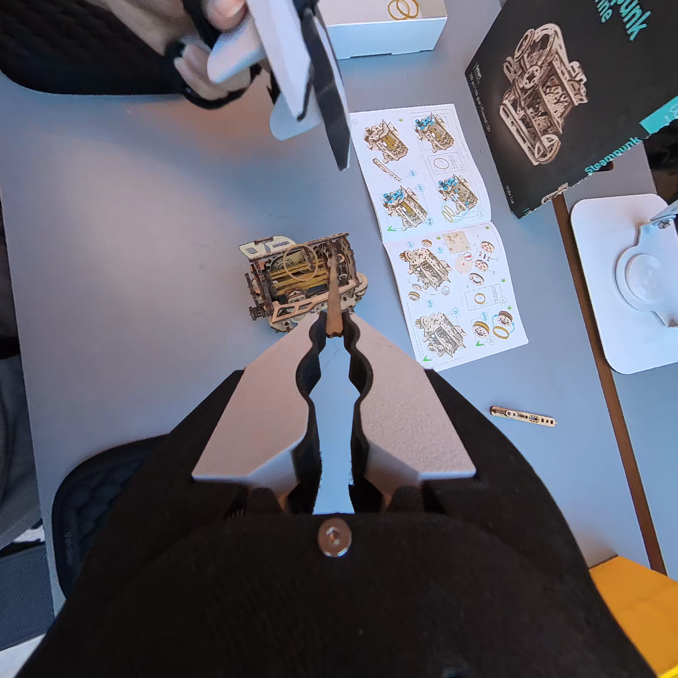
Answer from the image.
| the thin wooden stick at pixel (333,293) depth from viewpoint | 6.2 inches |
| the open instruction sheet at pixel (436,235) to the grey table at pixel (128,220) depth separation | 2.2 inches |
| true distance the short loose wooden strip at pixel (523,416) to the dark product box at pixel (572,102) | 12.0 inches |
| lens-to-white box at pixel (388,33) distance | 12.4 inches |
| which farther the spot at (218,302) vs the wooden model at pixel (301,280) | The spot at (218,302) |
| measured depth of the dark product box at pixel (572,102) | 10.1 inches |
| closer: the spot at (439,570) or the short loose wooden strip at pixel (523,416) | The spot at (439,570) |
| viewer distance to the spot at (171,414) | 10.2 inches |
